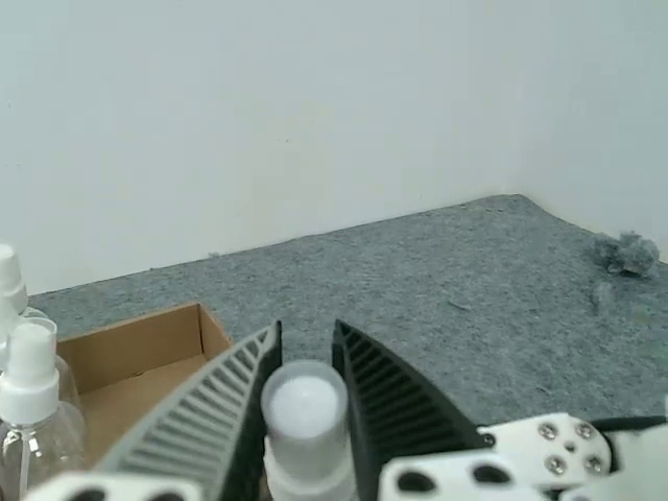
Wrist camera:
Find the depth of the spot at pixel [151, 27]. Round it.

18 inches

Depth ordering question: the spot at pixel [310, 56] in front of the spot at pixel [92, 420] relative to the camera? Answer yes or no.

No

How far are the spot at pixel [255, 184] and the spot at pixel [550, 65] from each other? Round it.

19 inches

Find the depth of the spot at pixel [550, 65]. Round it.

27 inches

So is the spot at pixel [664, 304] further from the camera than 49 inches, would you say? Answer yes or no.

No

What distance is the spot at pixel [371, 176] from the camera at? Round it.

26 inches

